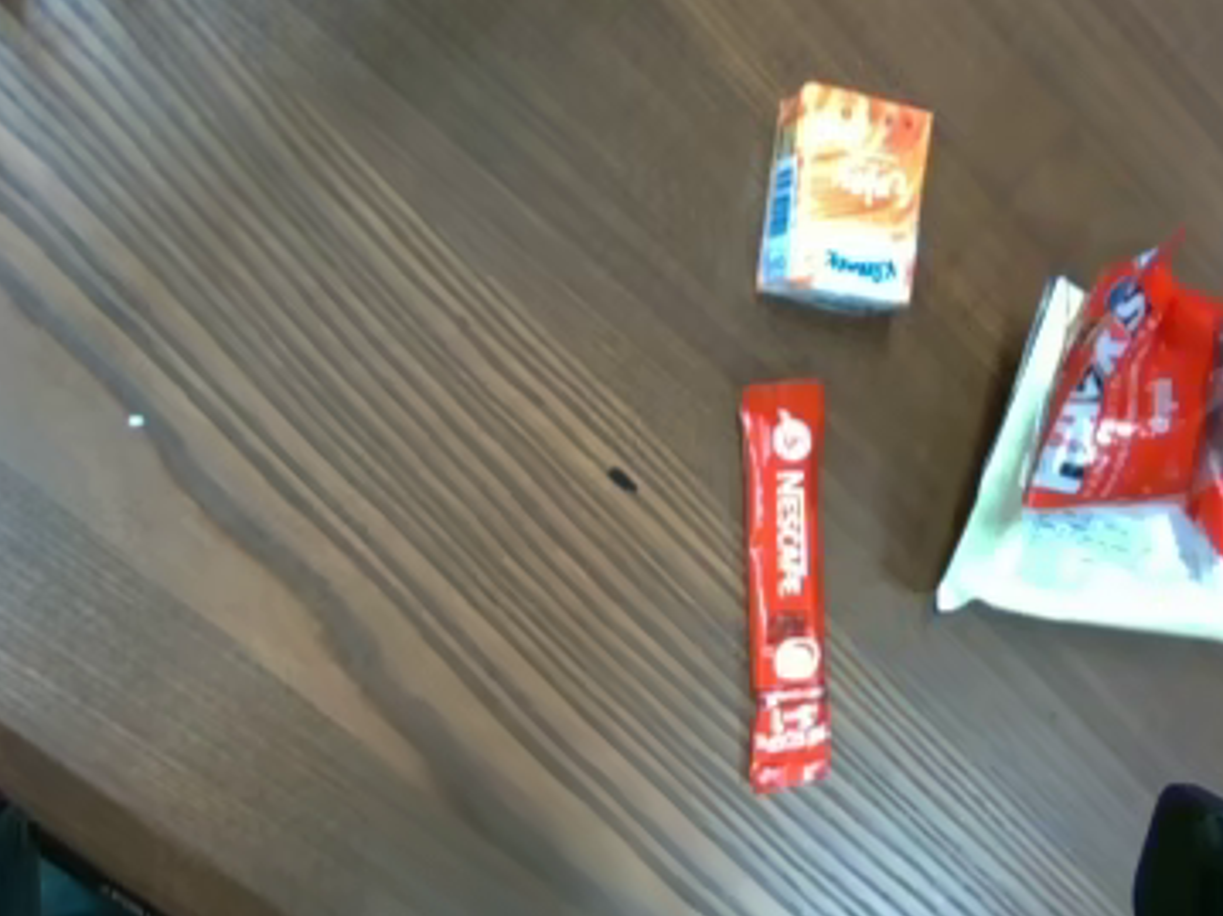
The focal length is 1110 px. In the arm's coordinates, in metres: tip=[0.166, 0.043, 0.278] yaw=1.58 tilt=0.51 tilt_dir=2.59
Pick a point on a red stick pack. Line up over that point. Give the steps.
Red stick pack: at (785, 406)
Going straight down, the gripper lands at: (339, 526)
Gap right in the picture ≈ 0.162 m
Gap up in the picture ≈ 0.043 m
Picture right, in the arm's axes = (cos(yaw), sin(yaw)) = (cos(1.58), sin(1.58)) = (-0.009, 1.000)
Picture up, in the arm's axes = (-sin(yaw), cos(yaw)) = (-1.000, -0.009)
Move = gap right × picture right + gap up × picture up = 0.162 × (-0.009, 1.000) + 0.043 × (-1.000, -0.009) = (-0.044, 0.162) m
Target = tip + move = (0.166, 0.043) + (-0.044, 0.162) = (0.122, 0.205) m
Length of the move = √((-0.044)² + 0.162²) = 0.168 m
Lined up to begin with (within 0.02 m)? 0.168 ≥ 0.02, so no
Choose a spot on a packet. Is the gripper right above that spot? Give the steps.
Packet: at (846, 178)
Going straight down, the gripper lands at: (339, 526)
Gap right in the picture ≈ 0.175 m
Gap up in the picture ≈ 0.124 m
Picture right, in the arm's axes = (cos(yaw), sin(yaw)) = (cos(1.58), sin(1.58)) = (-0.009, 1.000)
Picture up, in the arm's axes = (-sin(yaw), cos(yaw)) = (-1.000, -0.009)
Move = gap right × picture right + gap up × picture up = 0.175 × (-0.009, 1.000) + 0.124 × (-1.000, -0.009) = (-0.126, 0.174) m
Target = tip + move = (0.166, 0.043) + (-0.126, 0.174) = (0.040, 0.217) m
Length of the move = √((-0.126)² + 0.174²) = 0.215 m
Lined up (within 0.02 m)? 0.215 ≥ 0.02, so no
